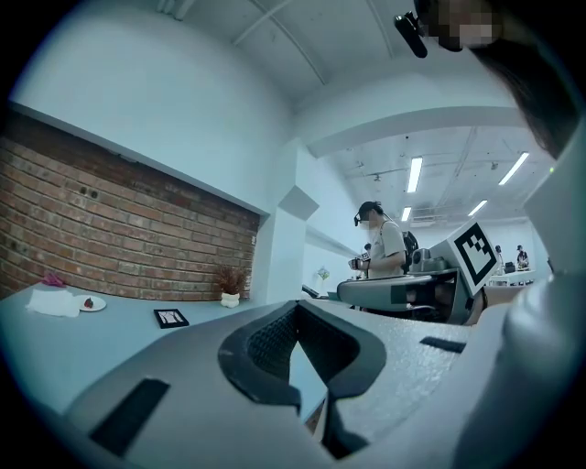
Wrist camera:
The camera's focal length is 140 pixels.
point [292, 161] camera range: 105.6 centimetres
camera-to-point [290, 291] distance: 108.5 centimetres
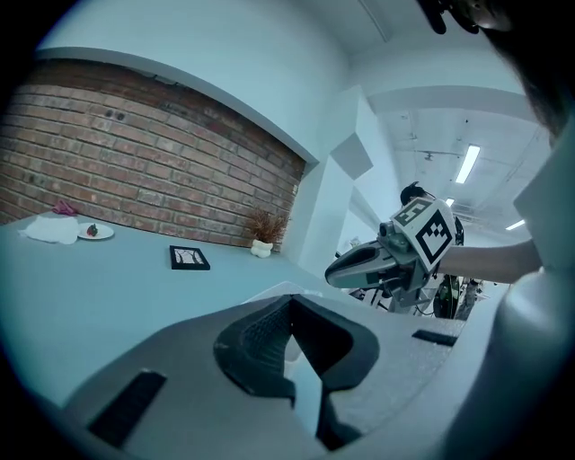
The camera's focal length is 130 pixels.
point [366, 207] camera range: 167.5 centimetres
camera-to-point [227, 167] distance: 61.6 centimetres
